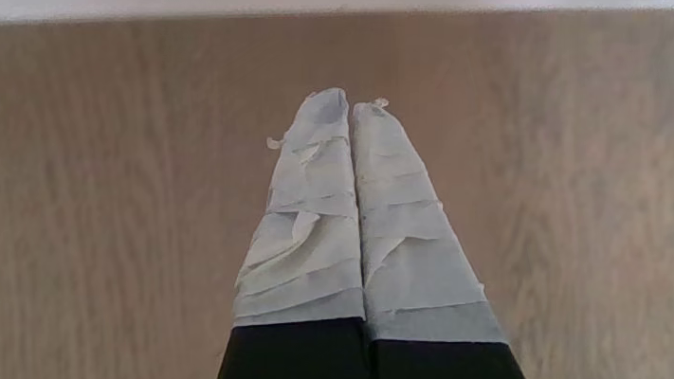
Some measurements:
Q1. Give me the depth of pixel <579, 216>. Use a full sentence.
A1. From the viewpoint of this photo, pixel <579, 216> is 21.5 in away.

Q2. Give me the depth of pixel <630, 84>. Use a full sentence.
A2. From the viewpoint of this photo, pixel <630, 84> is 21.4 in away.

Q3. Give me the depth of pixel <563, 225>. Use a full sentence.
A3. From the viewpoint of this photo, pixel <563, 225> is 21.1 in away.

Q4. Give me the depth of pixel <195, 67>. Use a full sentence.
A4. From the viewpoint of this photo, pixel <195, 67> is 12.7 in away.

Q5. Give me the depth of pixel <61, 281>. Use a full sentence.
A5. From the viewpoint of this photo, pixel <61, 281> is 11.9 in away.

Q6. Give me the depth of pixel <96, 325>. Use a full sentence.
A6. From the viewpoint of this photo, pixel <96, 325> is 12.5 in away.

